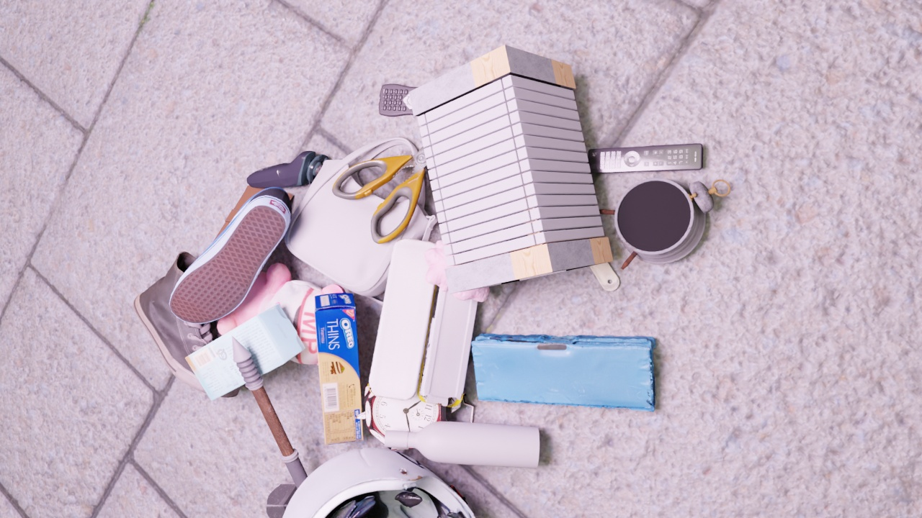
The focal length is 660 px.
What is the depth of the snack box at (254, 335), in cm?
92.6
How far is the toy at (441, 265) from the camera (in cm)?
83.9
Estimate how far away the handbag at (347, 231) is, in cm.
93.3
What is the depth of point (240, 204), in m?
0.99
